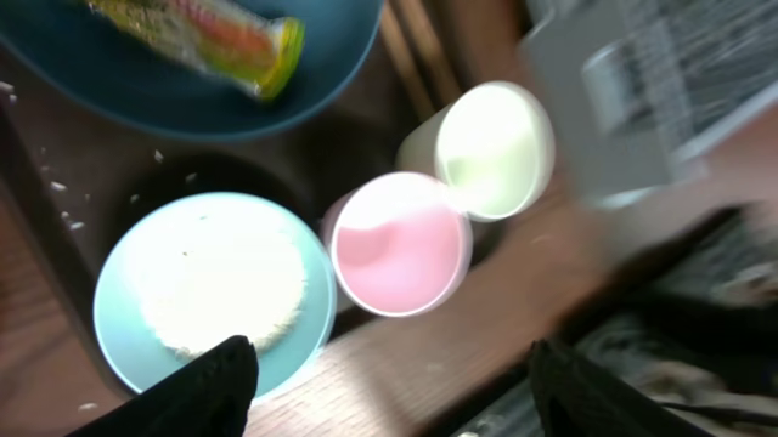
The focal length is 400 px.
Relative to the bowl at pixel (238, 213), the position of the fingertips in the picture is lower.
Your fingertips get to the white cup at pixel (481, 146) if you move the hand 5.2 cm to the right, 1.0 cm up and 15.1 cm forward.
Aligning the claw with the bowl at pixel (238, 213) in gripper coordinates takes 8.6 cm to the left and 2.3 cm down.
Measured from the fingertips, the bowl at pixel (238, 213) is 15.8 cm away.
